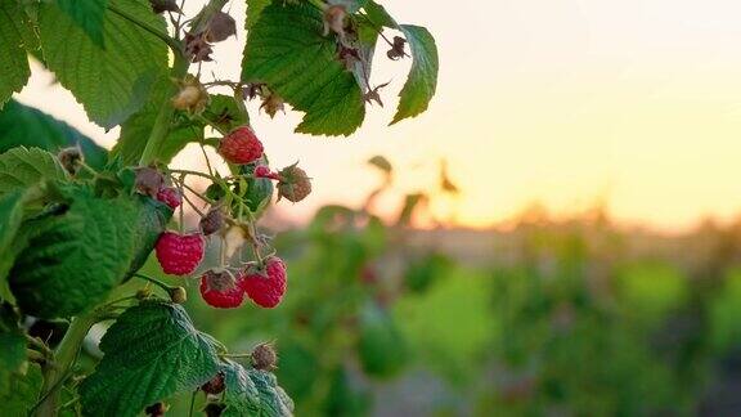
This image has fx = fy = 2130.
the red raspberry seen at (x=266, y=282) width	0.7 inches
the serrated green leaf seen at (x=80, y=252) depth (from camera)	32.1 inches
